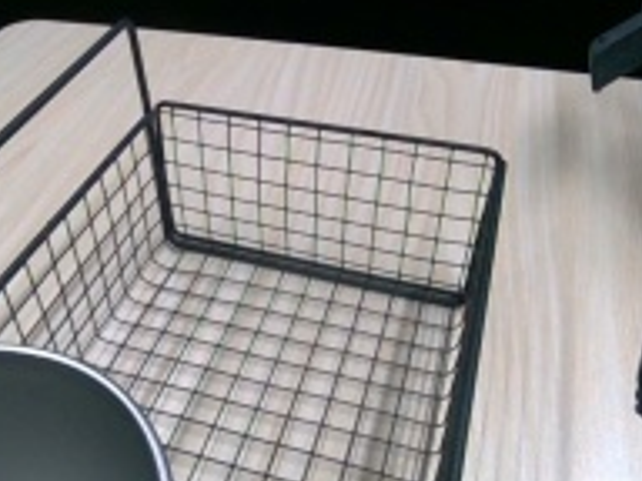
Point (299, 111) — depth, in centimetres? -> 45
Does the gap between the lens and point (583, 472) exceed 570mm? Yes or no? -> No.
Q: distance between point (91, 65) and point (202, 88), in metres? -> 0.09
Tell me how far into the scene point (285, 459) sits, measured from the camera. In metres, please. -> 0.26
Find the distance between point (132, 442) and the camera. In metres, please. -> 0.14
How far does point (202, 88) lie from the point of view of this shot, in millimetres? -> 474
